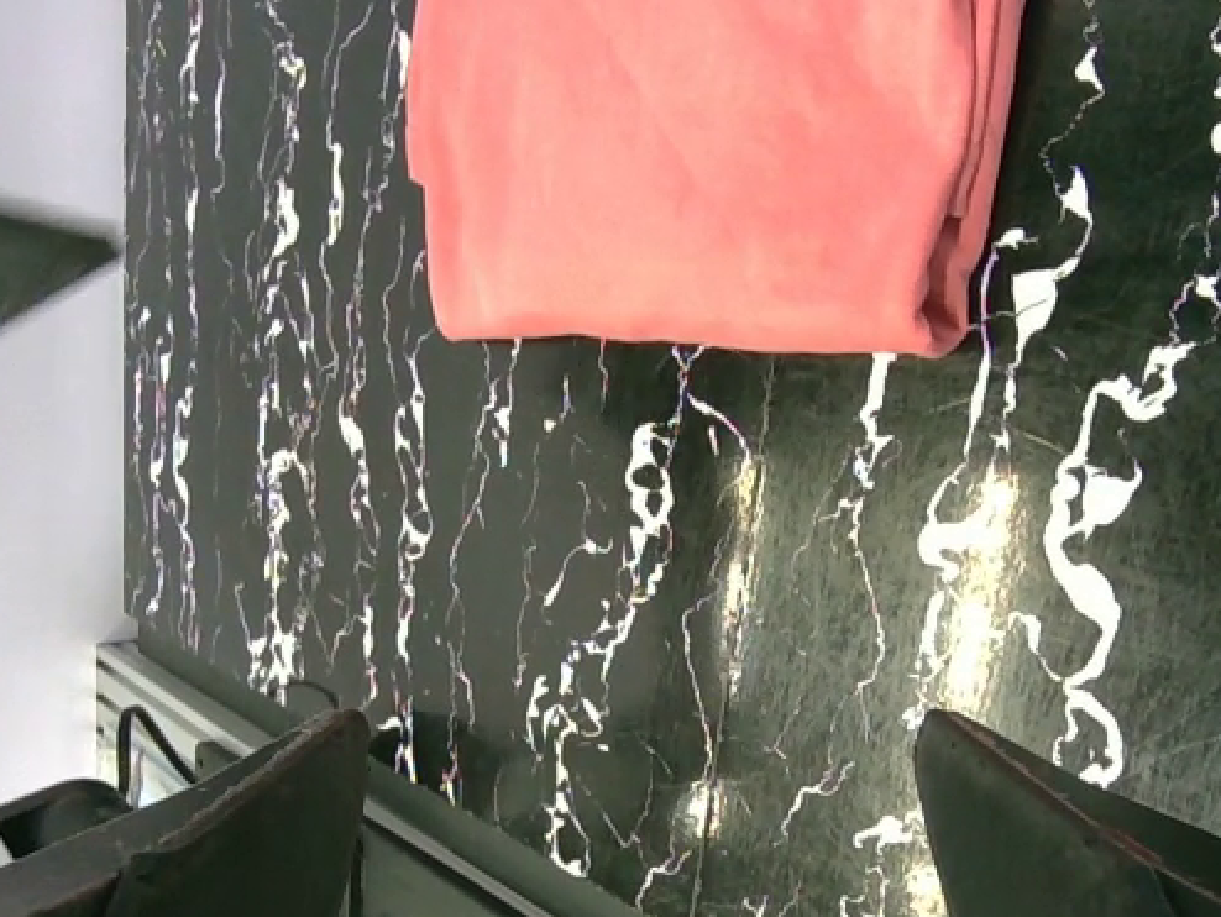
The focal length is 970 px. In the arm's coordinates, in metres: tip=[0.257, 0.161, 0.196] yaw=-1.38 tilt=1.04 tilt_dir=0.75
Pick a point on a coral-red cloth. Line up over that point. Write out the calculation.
Coral-red cloth: pixel (752, 174)
Spot straight below the gripper: (1061, 643)
Gap right in the picture ≈ -0.084 m
Gap up in the picture ≈ 0.147 m
Picture right, in the arm's axes = (cos(yaw), sin(yaw)) = (cos(-1.38), sin(-1.38)) = (0.190, -0.982)
Picture up, in the arm's axes = (-sin(yaw), cos(yaw)) = (0.982, 0.190)
Move = gap right × picture right + gap up × picture up = -0.084 × (0.190, -0.982) + 0.147 × (0.982, 0.190) = (0.128, 0.110) m
Goal = tip + move = (0.257, 0.161) + (0.128, 0.110) = (0.385, 0.271) m
Distance to move = √(0.128² + 0.110²) = 0.169 m
Lined up before moving (within 0.02 m)? 0.169 ≥ 0.02, so no
